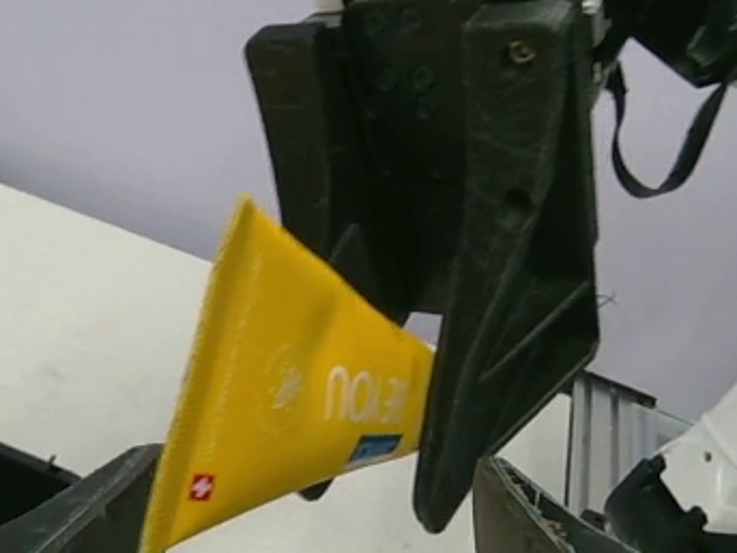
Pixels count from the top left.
Estimate how far from the lens the spot at pixel (54, 143) is. Use mm. 921 mm
Which one is closer to the lens, the spot at pixel (379, 343) or the spot at pixel (282, 69), in this image? The spot at pixel (379, 343)
From the spot at pixel (106, 508), how far is the spot at pixel (379, 343)? Use mm. 62 mm
